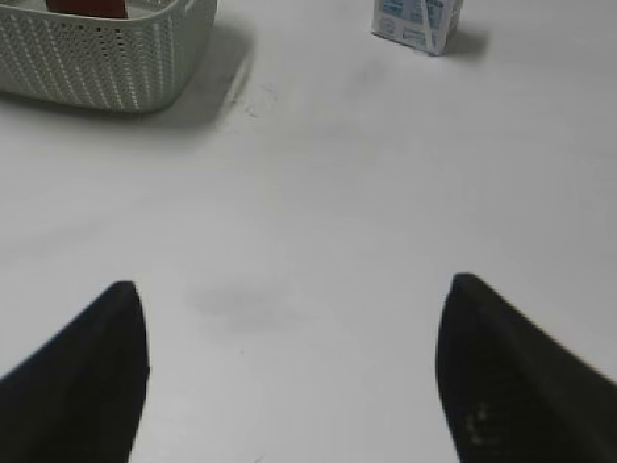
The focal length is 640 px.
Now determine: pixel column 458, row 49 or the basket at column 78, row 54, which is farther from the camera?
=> pixel column 458, row 49
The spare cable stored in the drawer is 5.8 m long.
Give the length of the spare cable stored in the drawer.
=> 5.8 m
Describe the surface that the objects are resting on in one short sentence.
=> The objects rest on a plain, smooth, pale grey or white surface.
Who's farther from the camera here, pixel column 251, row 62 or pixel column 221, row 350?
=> pixel column 251, row 62
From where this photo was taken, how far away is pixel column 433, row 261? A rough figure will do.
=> 0.39 meters
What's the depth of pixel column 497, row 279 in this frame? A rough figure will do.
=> 0.38 meters
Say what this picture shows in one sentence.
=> Two dark, blurry gripper fingers reach in over a mostly empty pale surface, with part of a grey-green woven-look basket at the top left and a small blue and white carton at the top.
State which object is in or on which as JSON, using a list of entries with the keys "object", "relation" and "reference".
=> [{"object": "reddish-brown item", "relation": "in", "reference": "basket"}, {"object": "basket", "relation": "on", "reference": "pale surface"}, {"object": "blue and white carton", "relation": "on", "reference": "pale surface"}]
